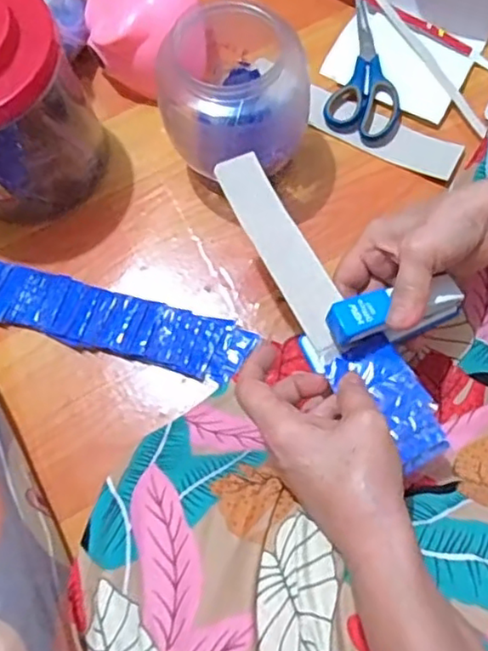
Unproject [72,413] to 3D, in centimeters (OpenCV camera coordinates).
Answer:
(-14.1, 7.0, 54.1)

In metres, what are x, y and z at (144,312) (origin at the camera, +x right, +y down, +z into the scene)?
(-0.085, -0.013, 0.551)

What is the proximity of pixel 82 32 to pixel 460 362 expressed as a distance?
1.527 ft

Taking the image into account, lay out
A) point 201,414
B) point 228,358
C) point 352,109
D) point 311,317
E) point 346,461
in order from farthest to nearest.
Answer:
point 352,109, point 228,358, point 201,414, point 311,317, point 346,461

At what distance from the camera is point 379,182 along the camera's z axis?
583mm

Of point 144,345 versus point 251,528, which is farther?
point 144,345

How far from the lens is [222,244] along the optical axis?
1.876ft

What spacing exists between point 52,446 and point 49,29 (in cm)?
33.0

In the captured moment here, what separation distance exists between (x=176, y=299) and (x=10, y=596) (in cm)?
24.5

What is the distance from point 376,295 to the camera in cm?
40.8

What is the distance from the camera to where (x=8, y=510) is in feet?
1.519

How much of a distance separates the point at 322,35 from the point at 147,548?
512mm

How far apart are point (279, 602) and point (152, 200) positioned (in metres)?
0.368

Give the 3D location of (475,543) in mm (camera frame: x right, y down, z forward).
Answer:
(133, 123, 369)

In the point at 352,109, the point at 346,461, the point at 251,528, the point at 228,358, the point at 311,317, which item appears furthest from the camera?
the point at 352,109

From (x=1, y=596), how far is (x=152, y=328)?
218mm

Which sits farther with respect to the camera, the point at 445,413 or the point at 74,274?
the point at 74,274

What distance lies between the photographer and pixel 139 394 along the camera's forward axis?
53.9 centimetres

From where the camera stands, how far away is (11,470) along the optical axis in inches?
19.17

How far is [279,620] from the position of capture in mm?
361

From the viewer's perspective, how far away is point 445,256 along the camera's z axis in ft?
1.271

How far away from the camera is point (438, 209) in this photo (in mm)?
387

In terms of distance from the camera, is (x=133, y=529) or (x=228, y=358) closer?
(x=133, y=529)
